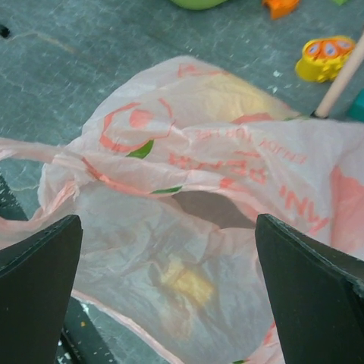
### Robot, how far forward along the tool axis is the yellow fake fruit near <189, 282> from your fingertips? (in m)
0.042

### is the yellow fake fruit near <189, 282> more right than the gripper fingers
Yes.

